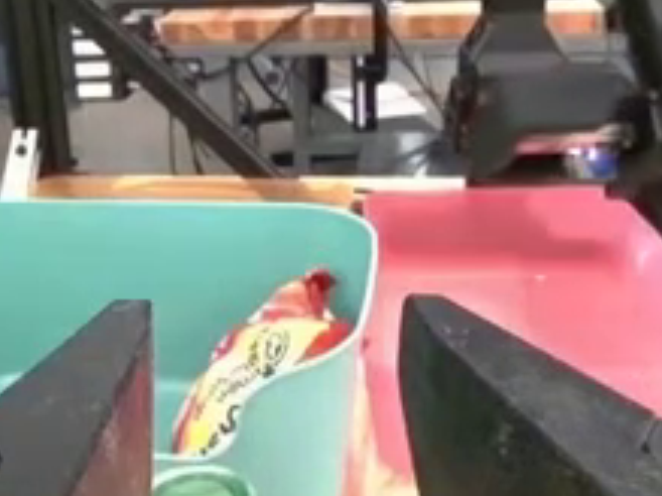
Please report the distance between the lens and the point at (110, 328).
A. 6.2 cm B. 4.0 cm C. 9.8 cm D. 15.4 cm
C
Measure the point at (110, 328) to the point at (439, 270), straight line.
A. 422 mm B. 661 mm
B
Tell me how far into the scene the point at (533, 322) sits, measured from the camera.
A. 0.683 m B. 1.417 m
A
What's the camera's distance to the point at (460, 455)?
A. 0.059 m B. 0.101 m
B
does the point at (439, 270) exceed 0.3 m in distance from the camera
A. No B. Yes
B
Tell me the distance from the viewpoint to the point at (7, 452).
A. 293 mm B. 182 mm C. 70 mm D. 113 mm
C
